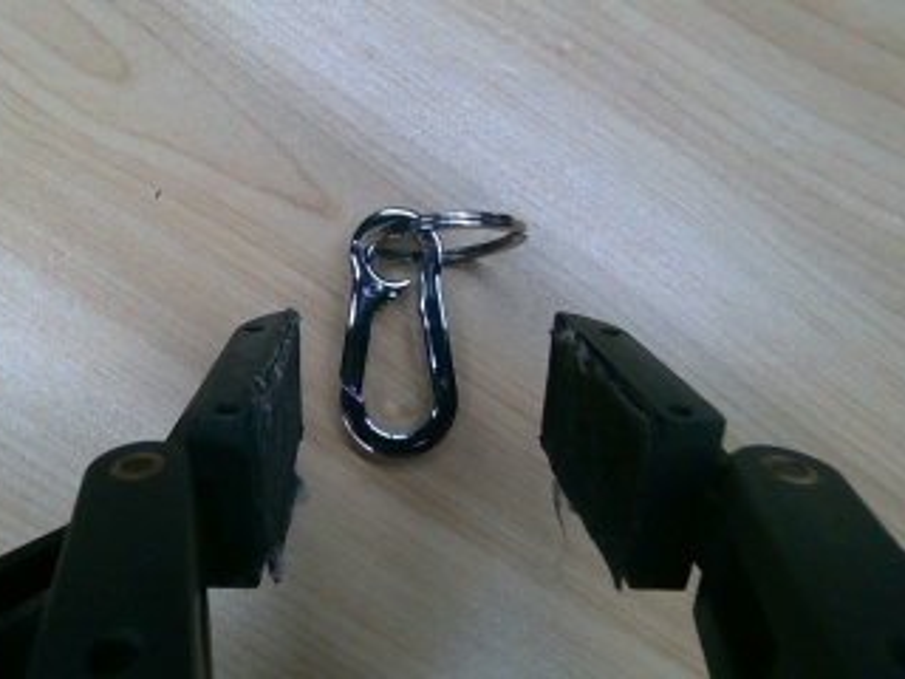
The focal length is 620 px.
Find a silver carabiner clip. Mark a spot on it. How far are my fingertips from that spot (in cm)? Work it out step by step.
Where the fingertips would meet: pixel (423, 386), depth ≈ 11.2 cm
Silver carabiner clip: pixel (394, 222), depth ≈ 12.3 cm
Ahead = object depth - fingertip depth = 12.3 - 11.2 = 1.1 cm
Right of the fingertips ≈ -0.5 cm
Down from the fingertips ≈ -3.2 cm
Distance = √(ahead² + right² + down²) = √(1.1² + (-0.5)² + (-3.2)²) = 3.4 cm
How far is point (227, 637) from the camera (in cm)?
12.1
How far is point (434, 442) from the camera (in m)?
0.123
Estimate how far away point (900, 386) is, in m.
0.133
